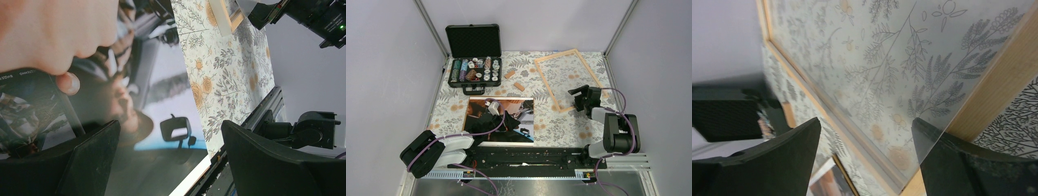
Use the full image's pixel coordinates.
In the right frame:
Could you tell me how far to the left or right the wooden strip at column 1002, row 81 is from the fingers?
Just about 67 mm right.
